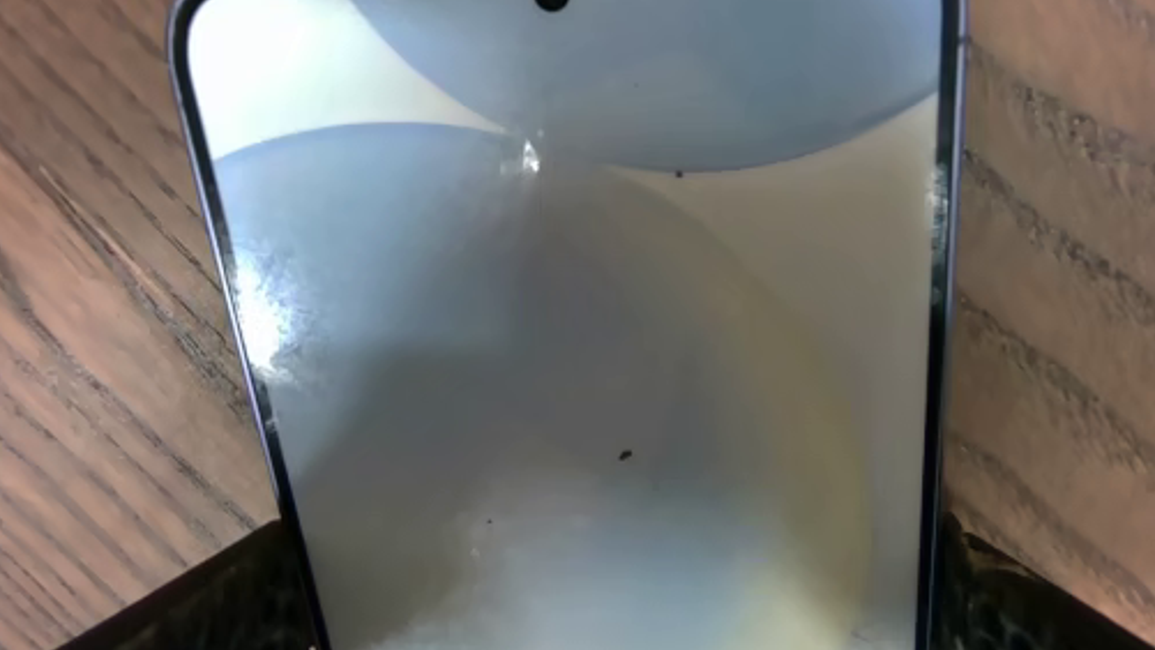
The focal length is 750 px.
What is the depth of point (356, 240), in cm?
7.5
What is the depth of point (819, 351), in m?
0.076
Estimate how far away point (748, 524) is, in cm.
8.2
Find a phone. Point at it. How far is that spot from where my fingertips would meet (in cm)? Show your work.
Where the fingertips would meet: pixel (624, 566), depth ≈ 9.5 cm
Phone: pixel (575, 141), depth ≈ 7.1 cm
Ahead = object depth - fingertip depth = 7.1 - 9.5 = -2.4 cm
Right of the fingertips ≈ -0.4 cm
Down from the fingertips ≈ -4.9 cm
Distance = √(ahead² + right² + down²) = √((-2.4)² + (-0.4)² + (-4.9)²) = 5.5 cm
